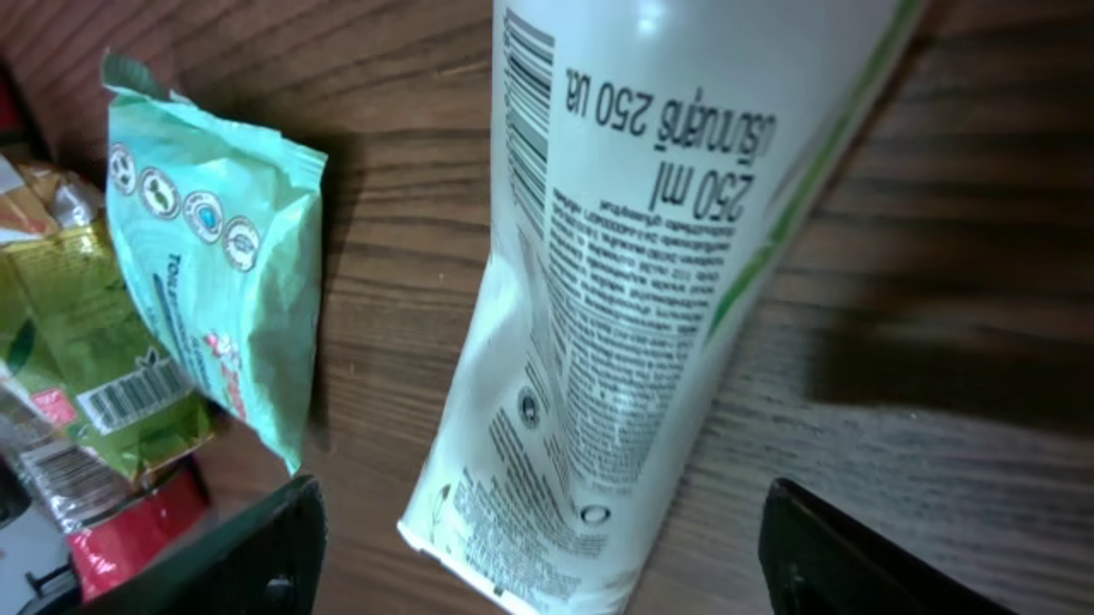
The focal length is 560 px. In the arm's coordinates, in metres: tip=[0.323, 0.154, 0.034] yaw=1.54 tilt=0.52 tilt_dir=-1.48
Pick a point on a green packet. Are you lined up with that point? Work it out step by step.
Green packet: pixel (89, 369)
Spot straight below the gripper: (634, 382)
Offset right in the picture ≈ -0.214 m
Offset up in the picture ≈ -0.052 m (as if seen from straight overhead; perspective puts the point's pixel above the landing spot)
Picture right, in the arm's axes = (cos(yaw), sin(yaw)) = (cos(1.54), sin(1.54)) = (0.031, 1.000)
Picture up, in the arm's axes = (-sin(yaw), cos(yaw)) = (-1.000, 0.031)
Move = offset right × picture right + offset up × picture up = -0.214 × (0.031, 1.000) + (-0.052) × (-1.000, 0.031) = (0.045, -0.216) m
Target = tip + move = (0.323, 0.154) + (0.045, -0.216) = (0.368, -0.062) m
Distance to move = √(0.045² + (-0.216)²) = 0.221 m
Lined up (within 0.02 m)? 0.221 ≥ 0.02, so no
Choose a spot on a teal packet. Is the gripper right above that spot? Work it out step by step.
Teal packet: pixel (214, 207)
Spot straight below the gripper: (634, 382)
Offset right in the picture ≈ -0.112 m
Offset up in the picture ≈ 0.030 m
Picture right, in the arm's axes = (cos(yaw), sin(yaw)) = (cos(1.54), sin(1.54)) = (0.031, 1.000)
Picture up, in the arm's axes = (-sin(yaw), cos(yaw)) = (-1.000, 0.031)
Move = offset right × picture right + offset up × picture up = -0.112 × (0.031, 1.000) + 0.030 × (-1.000, 0.031) = (-0.033, -0.111) m
Target = tip + move = (0.323, 0.154) + (-0.033, -0.111) = (0.290, 0.043) m
Distance to move = √((-0.033)² + (-0.111)²) = 0.116 m
Lined up (within 0.02 m)? 0.116 ≥ 0.02, so no
